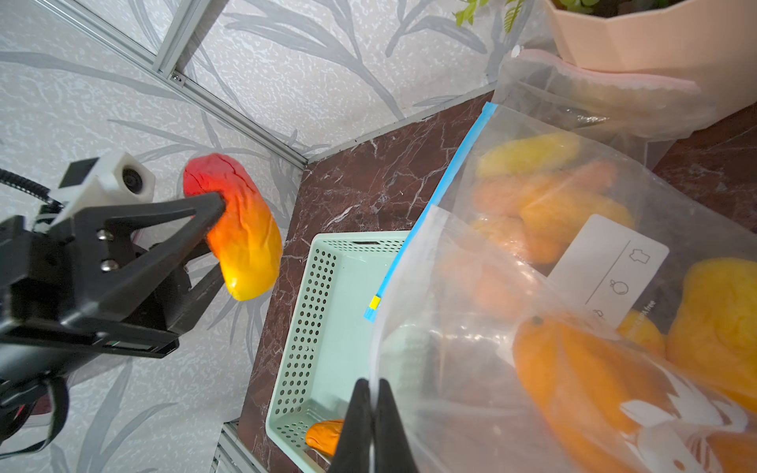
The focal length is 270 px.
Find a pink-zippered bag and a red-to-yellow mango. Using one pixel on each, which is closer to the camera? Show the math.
Pink-zippered bag: pixel (614, 79), depth ~ 22.9 cm
Red-to-yellow mango: pixel (241, 232), depth ~ 15.3 cm
Compare the depths: 15.3 < 22.9
Answer: red-to-yellow mango
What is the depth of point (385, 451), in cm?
6.4
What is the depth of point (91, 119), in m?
0.535
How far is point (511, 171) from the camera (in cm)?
29.4
